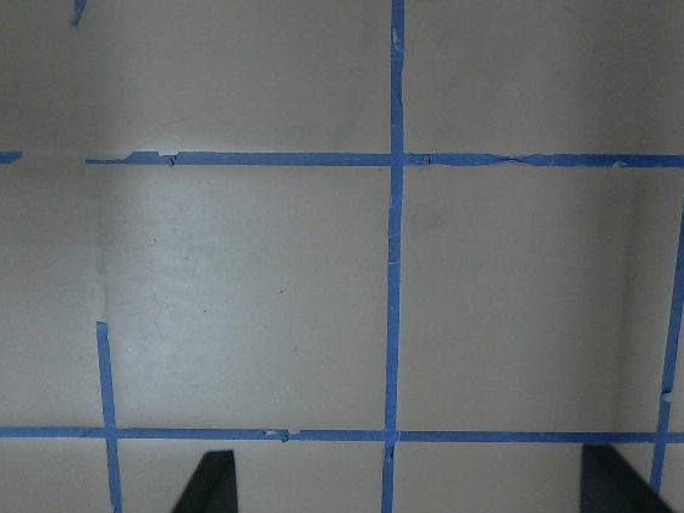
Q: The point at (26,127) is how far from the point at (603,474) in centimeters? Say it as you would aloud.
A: forty-eight centimetres
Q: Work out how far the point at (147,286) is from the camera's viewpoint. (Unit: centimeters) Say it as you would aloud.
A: forty-eight centimetres
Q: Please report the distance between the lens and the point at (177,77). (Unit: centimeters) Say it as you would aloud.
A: forty-four centimetres
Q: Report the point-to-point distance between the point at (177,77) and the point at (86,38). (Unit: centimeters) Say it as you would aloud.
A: eight centimetres
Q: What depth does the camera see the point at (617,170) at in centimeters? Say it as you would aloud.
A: forty-four centimetres
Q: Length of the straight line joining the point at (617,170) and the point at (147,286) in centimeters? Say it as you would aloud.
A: thirty-nine centimetres
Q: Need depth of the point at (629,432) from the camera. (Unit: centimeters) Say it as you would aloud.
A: forty-eight centimetres
